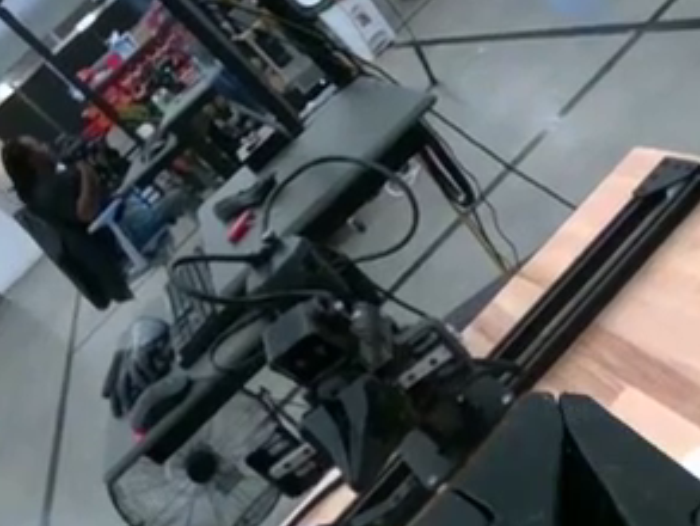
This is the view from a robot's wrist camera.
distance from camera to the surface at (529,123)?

around 342.8 cm

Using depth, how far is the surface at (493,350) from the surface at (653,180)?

around 26.2 cm

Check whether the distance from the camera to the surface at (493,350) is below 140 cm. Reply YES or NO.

YES

